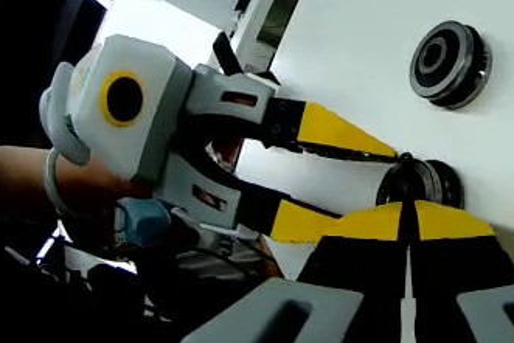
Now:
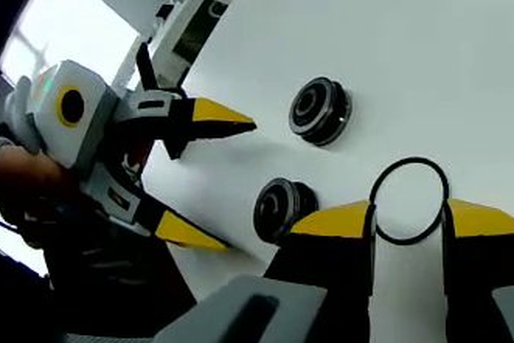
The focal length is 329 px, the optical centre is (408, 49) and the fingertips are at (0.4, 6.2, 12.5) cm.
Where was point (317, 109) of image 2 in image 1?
[450, 62]
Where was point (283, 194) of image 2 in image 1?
[414, 176]
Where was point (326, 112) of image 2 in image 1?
[464, 65]
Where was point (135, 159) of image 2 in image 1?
[223, 154]
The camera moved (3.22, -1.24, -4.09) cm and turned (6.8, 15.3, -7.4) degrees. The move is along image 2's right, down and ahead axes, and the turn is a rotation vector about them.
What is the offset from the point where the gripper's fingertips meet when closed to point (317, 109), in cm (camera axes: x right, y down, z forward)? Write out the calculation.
Match in image 1: (450, 62)
Lens distortion: too large to triangulate
Estimated depth ~ 19.3 cm
Right of the camera ~ -5.5 cm
Down from the camera ~ 3.7 cm
Offset = (right, down, depth) - fingertips = (-5.5, 3.7, 19.3) - (0.4, 6.2, 12.5) = (-5.9, -2.5, 6.8) cm
Would the fingertips close on that exact spot? no
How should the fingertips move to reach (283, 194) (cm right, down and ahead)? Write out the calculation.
Match in image 1: (414, 176)
Lens distortion: too large to triangulate
Estimated depth ~ 16.3 cm
Right of the camera ~ -7.0 cm
Down from the camera ~ 8.2 cm
Offset = (right, down, depth) - fingertips = (-7.0, 8.2, 16.3) - (0.4, 6.2, 12.5) = (-7.4, 2.0, 3.8) cm
Would the fingertips close on that exact spot? no
